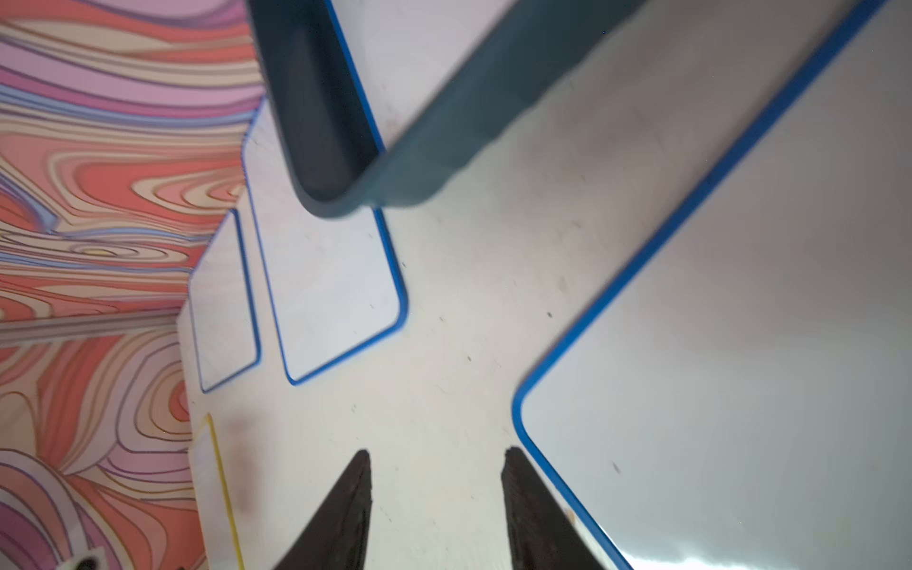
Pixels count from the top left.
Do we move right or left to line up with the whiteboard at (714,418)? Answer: Right.
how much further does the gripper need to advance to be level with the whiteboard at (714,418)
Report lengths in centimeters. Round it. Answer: 3 centimeters.
